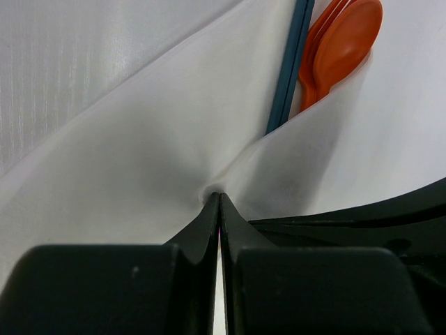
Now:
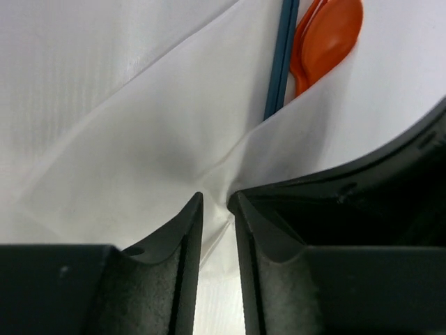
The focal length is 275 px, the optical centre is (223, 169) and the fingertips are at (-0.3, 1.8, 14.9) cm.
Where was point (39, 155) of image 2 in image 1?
[2, 175]
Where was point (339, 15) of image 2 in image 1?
[357, 21]
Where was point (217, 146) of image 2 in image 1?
[217, 158]
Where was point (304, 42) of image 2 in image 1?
[318, 49]
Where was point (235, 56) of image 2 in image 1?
[239, 59]
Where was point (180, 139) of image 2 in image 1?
[176, 151]
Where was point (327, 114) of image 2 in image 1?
[335, 126]
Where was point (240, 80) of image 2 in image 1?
[244, 87]
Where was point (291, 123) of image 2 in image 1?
[298, 138]
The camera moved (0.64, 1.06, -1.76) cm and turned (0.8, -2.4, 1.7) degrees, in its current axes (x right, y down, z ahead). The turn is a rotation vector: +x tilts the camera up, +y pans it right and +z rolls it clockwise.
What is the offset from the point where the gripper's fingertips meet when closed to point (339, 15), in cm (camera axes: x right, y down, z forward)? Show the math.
In image 1: (357, 21)
Lens distortion: small
Corrected for the turn = (357, 21) rotated by (-0.8, 2.4, -1.7) degrees = (366, 19)
Disparity in x = 366 - 339 = 27 px
Pixels from centre = 366 - 223 = 143 px
Depth = (focal length * move right - pixels from centre * move ahead) / disparity = (275 * 0.64 - 143 * (-1.76)) / 27 = (176 - (-251.68)) / 27 = 427.68 / 27 = 15.8 cm
Right of the camera = (x - centre x) * depth / focal length = (339 - 223) * 15.8 / 275 = 6.7 cm
Down from the camera = (y - centre y) * depth / focal length = (15 - 169) * 15.8 / 275 = -8.8 cm
Offset = (right, down, depth) - fingertips = (6.7, -8.8, 15.8) - (-0.3, 1.8, 14.9) = (7.0, -10.6, 0.9) cm
Between the fingers? no
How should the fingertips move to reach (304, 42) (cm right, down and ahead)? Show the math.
In image 1: (318, 49)
Lens distortion: small
Corrected for the turn = (318, 49) rotated by (-0.8, 2.4, -1.7) degrees = (327, 49)
Disparity in x = 327 - 304 = 23 px
Pixels from centre = 327 - 223 = 104 px
Depth = (focal length * move right - pixels from centre * move ahead) / disparity = (275 * 0.64 - 104 * (-1.76)) / 23 = (176 - (-183.04)) / 23 = 359.04 / 23 = 15.6 cm
Right of the camera = (x - centre x) * depth / focal length = (304 - 223) * 15.6 / 275 = 4.6 cm
Down from the camera = (y - centre y) * depth / focal length = (42 - 169) * 15.6 / 275 = -7.2 cm
Offset = (right, down, depth) - fingertips = (4.6, -7.2, 15.6) - (-0.3, 1.8, 14.9) = (4.9, -9.0, 0.7) cm
Between the fingers? no
